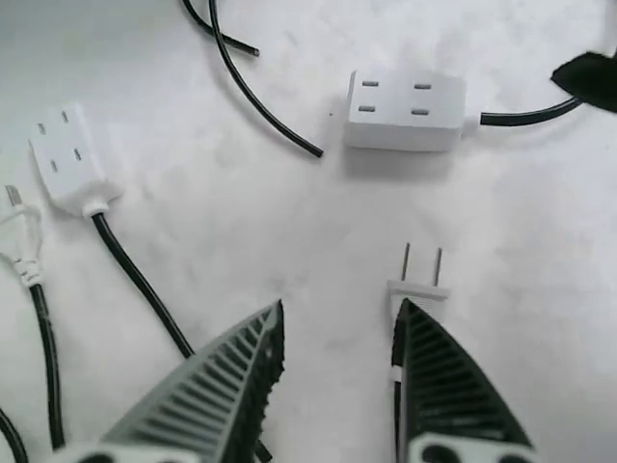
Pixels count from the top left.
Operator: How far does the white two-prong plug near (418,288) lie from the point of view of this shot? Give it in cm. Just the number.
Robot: 17.4
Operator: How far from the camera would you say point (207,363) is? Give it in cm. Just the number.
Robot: 10.2
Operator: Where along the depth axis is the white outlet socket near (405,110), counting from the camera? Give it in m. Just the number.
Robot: 0.179
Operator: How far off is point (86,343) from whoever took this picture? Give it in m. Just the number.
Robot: 0.186
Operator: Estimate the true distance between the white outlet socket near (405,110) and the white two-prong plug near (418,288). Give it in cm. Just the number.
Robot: 7.2
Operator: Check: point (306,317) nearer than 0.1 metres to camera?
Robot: nope
